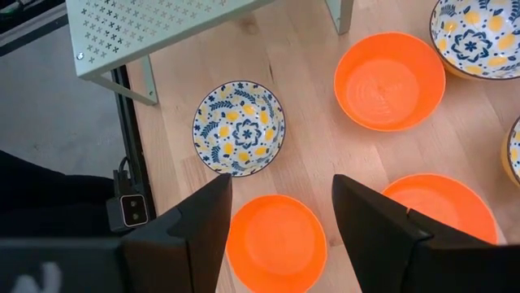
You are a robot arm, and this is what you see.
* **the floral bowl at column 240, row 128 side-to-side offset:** 39 millimetres to the left.
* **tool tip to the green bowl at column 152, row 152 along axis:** Not visible.
